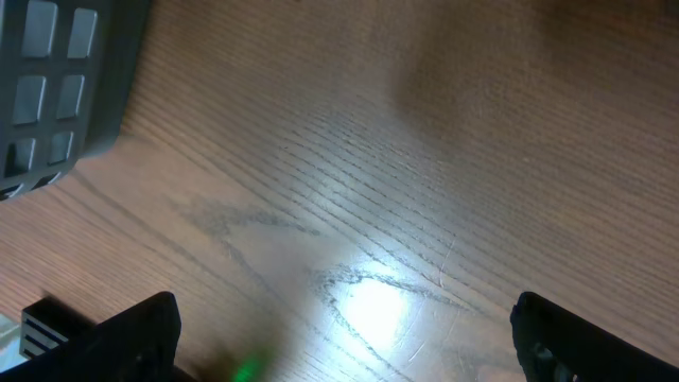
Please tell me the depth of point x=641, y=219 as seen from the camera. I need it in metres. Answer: About 0.18 metres.
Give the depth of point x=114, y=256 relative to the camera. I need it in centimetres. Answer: 29 centimetres or so.
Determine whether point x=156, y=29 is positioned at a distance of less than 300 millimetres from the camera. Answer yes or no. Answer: Yes
